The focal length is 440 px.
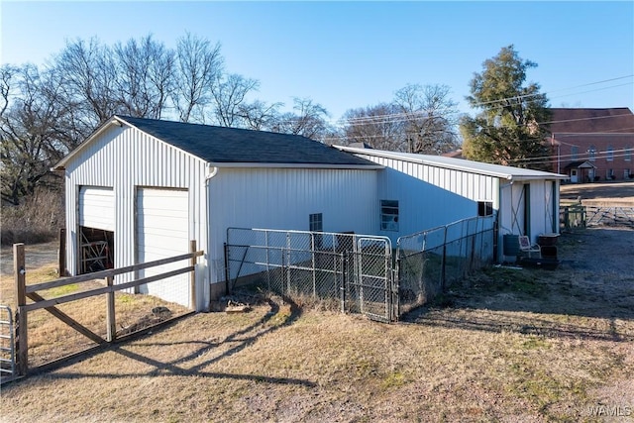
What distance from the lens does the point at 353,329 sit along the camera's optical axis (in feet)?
24.9

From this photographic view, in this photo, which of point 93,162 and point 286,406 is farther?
point 93,162

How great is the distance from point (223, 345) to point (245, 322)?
1133mm

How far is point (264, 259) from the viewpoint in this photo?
10.6 m

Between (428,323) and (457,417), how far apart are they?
3.17 meters

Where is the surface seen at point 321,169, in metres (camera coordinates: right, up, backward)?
(0.13, 1.23, -12.93)

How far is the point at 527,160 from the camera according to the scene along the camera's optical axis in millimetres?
40000

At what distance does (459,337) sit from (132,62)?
37723 millimetres

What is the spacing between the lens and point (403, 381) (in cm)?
564

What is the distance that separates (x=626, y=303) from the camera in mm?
8844

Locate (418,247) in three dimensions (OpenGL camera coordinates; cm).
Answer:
(329, -115, -1421)

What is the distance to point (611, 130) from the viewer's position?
54.0 meters

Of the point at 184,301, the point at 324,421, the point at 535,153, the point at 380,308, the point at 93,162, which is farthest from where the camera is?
the point at 535,153

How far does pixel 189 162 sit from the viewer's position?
9898mm

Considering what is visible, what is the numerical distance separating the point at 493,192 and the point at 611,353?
7.31m

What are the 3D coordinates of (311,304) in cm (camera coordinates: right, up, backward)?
(-11, -189, -889)

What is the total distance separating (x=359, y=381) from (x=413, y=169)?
1019 centimetres

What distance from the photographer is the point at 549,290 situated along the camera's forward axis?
1003cm

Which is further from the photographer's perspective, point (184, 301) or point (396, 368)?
point (184, 301)

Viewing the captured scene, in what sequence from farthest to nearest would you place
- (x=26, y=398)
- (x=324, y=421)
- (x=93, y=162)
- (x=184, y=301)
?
1. (x=93, y=162)
2. (x=184, y=301)
3. (x=26, y=398)
4. (x=324, y=421)

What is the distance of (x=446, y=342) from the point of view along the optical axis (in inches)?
273

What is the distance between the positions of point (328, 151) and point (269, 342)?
972 cm
